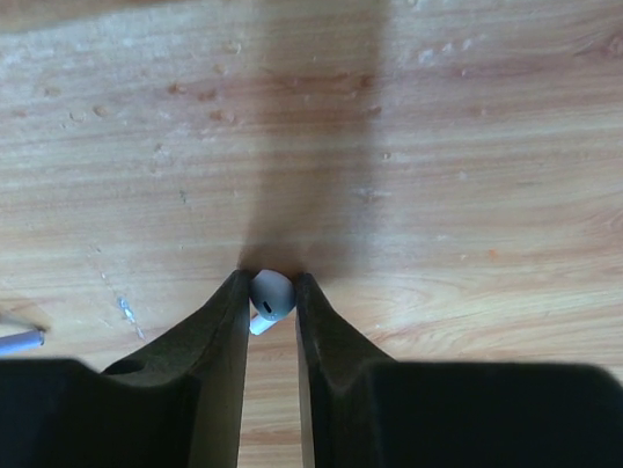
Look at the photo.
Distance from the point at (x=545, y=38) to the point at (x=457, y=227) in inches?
2.2 in.

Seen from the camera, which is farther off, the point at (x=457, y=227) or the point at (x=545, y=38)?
The point at (x=457, y=227).

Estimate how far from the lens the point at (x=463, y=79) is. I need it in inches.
4.1 in.

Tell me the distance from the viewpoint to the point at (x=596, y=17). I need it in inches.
3.8 in.

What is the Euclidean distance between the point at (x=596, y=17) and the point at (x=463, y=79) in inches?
1.1 in.

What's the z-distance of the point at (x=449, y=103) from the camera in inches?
4.3 in.

